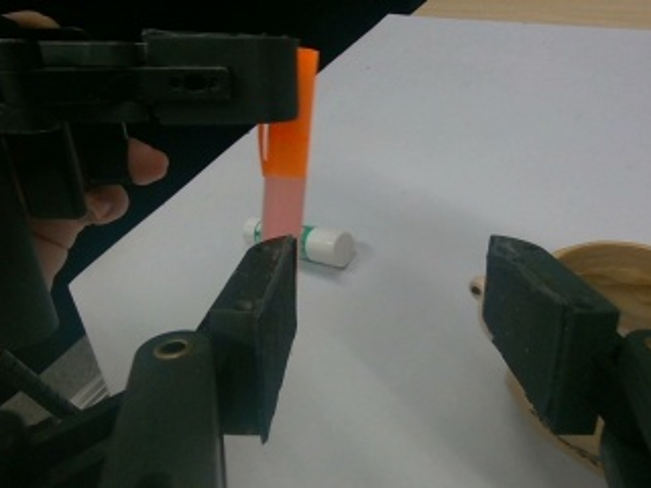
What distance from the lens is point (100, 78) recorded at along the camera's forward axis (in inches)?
4.37

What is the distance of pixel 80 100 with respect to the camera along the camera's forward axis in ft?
0.360

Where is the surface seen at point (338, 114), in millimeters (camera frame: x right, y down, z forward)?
(14, -133, 454)

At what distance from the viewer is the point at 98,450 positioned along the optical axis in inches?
2.49

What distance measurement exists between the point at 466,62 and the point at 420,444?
1.148 feet

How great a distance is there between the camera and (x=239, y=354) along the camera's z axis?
0.235 feet

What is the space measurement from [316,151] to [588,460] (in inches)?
13.22

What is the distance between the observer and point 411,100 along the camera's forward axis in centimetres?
41.5

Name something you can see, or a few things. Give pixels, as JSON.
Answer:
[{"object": "green band", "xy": [314, 242]}]

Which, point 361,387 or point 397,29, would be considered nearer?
point 361,387

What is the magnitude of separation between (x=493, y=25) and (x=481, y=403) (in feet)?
1.264

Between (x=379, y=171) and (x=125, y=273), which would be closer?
(x=379, y=171)

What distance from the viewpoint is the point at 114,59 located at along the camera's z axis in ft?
0.371

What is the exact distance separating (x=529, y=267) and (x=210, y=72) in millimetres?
91

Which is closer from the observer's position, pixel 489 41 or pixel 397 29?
pixel 489 41

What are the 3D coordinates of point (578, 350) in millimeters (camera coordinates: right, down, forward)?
(41, 17, 69)

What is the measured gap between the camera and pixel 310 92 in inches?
5.28

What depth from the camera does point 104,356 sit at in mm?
375
